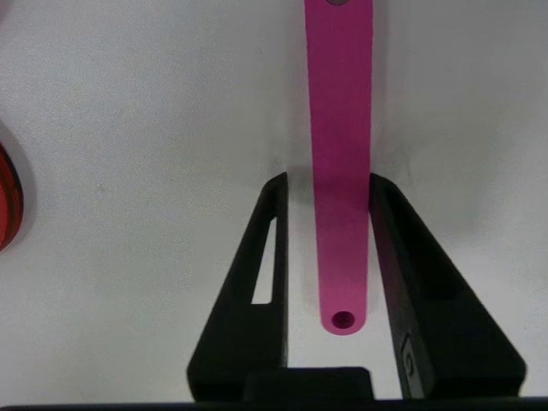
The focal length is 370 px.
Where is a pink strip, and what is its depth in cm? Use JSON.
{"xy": [337, 23], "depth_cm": 9.0}
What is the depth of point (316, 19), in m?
0.09
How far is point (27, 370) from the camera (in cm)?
16.8
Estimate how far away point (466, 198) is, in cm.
12.7
